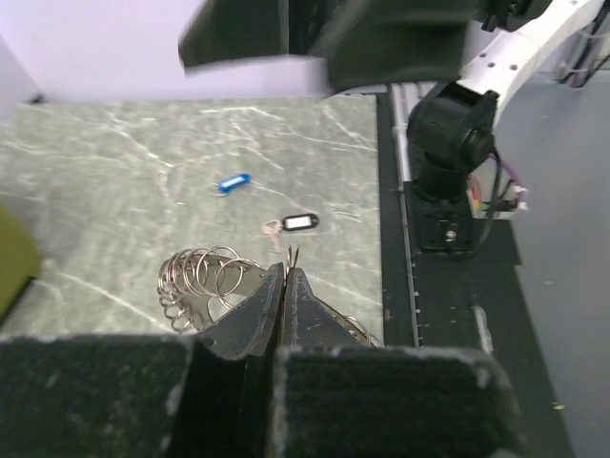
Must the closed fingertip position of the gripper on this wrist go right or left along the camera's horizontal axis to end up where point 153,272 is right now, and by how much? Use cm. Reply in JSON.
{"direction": "left", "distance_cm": 18.1}

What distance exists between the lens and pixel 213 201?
529 millimetres

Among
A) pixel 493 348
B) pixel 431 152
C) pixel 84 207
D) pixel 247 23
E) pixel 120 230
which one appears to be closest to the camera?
pixel 247 23

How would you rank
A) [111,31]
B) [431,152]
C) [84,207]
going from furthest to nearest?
[111,31] → [84,207] → [431,152]

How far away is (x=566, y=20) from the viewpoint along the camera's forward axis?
0.38 m

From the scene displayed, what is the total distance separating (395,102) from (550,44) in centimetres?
26.6

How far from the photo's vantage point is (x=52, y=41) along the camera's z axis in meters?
0.68

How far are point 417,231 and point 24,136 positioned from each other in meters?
0.70

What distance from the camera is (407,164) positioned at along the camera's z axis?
1.776 feet

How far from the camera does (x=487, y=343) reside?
14.62 inches

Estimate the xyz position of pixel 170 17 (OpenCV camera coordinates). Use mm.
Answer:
(-227, -362, 627)

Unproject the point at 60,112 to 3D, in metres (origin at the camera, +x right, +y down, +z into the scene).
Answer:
(-0.468, -0.229, 0.709)

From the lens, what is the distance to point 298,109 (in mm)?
649

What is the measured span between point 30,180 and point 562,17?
75.1 cm

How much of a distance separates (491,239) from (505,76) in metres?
0.18

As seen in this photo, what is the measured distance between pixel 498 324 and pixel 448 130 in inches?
8.10

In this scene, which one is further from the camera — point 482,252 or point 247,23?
point 482,252

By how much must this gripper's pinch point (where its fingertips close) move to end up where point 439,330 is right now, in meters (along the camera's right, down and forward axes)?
(0.147, 0.085, 0.236)

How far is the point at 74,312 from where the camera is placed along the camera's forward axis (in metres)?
0.44

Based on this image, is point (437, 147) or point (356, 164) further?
point (356, 164)

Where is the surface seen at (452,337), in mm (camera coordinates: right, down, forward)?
(152, 108, 379)

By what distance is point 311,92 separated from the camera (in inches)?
28.09

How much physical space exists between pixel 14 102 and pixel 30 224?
0.36 metres

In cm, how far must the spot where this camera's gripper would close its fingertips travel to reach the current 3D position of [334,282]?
29.0

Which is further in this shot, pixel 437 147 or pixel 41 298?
pixel 41 298

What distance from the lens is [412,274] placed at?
430 millimetres

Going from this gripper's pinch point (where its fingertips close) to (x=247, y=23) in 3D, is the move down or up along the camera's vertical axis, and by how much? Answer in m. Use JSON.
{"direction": "up", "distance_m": 0.130}
